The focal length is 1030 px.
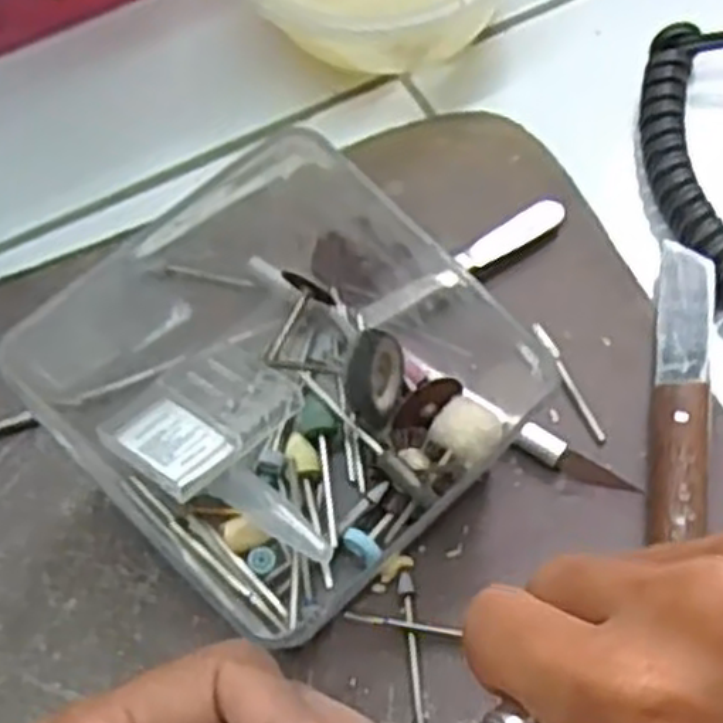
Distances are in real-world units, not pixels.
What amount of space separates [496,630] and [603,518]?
0.297 feet

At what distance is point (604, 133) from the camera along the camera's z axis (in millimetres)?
349

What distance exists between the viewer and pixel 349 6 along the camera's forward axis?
1.142ft

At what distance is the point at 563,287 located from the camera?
1.061 ft

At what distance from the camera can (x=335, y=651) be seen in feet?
0.900

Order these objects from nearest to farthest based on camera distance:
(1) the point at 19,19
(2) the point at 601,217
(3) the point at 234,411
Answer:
1. (3) the point at 234,411
2. (2) the point at 601,217
3. (1) the point at 19,19

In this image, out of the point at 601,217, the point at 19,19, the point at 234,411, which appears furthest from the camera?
the point at 19,19

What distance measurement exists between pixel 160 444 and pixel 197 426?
11 mm

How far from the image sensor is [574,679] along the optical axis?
18.0 cm

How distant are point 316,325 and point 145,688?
0.120 metres

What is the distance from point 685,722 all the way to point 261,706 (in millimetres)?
87

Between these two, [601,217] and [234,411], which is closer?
[234,411]

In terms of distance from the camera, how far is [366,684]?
10.58 inches

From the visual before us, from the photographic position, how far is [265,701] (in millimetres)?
210

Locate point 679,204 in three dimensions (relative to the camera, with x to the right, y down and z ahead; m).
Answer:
(0.102, -0.050, 0.325)

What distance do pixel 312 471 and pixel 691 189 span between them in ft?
0.499

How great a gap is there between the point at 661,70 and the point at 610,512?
0.161 metres

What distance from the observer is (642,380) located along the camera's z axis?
0.304m

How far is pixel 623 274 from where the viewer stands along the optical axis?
32.2cm

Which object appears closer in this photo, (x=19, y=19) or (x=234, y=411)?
(x=234, y=411)

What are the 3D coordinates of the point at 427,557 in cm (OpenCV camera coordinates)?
(1.8, 5.5, 28.4)

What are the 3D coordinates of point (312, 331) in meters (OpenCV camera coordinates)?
(-0.014, -0.008, 0.303)
